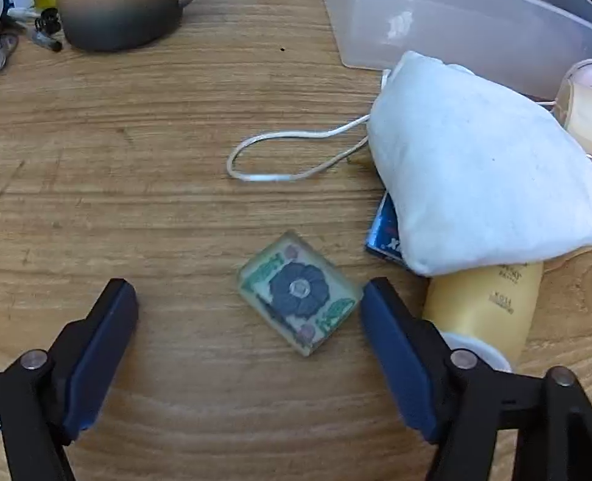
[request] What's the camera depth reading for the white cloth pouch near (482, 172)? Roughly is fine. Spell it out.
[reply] one hundred five millimetres
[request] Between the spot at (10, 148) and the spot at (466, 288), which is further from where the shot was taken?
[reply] the spot at (10, 148)
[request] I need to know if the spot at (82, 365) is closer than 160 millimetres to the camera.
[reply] yes
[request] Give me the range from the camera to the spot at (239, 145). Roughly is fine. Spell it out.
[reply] one hundred sixty-four millimetres
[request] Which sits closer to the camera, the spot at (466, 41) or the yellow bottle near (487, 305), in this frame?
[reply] the yellow bottle near (487, 305)
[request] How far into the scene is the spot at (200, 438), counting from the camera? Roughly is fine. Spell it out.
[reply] one hundred one millimetres
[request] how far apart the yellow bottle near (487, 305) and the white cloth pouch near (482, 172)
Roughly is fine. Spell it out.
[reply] forty-one millimetres
